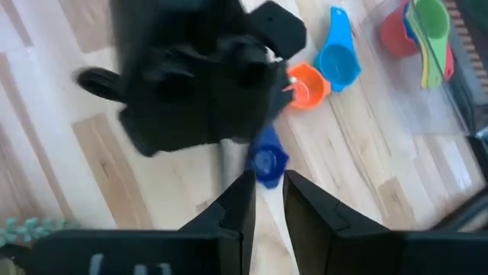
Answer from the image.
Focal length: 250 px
would 12cm of forward travel leave the gripper short of the blue cup seen at (267, 162)
Answer: Yes
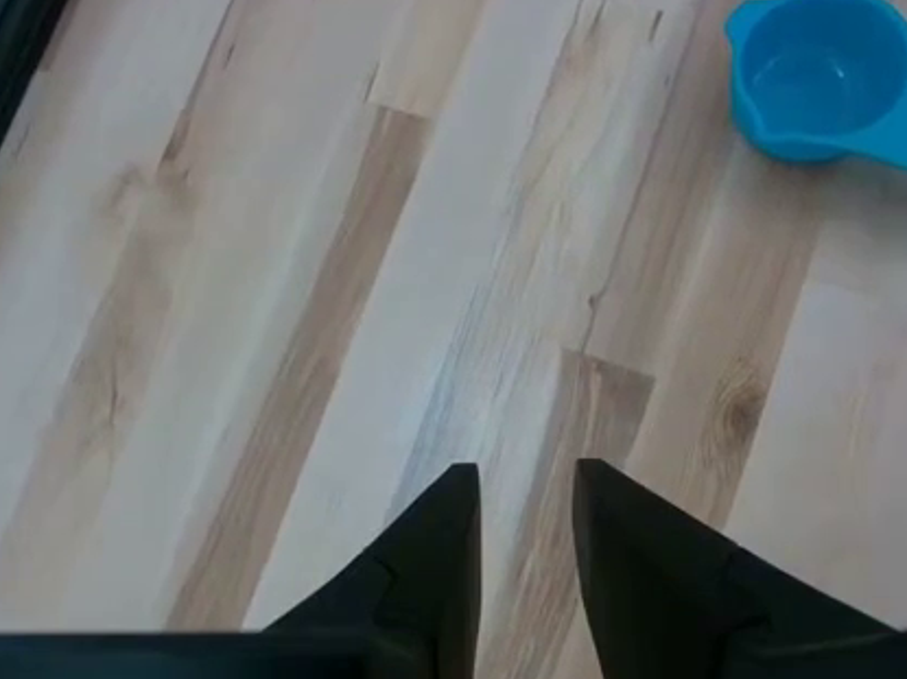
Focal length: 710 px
would 40cm of forward travel leave the gripper short of the light blue cup seen at (857, 90)
Answer: No
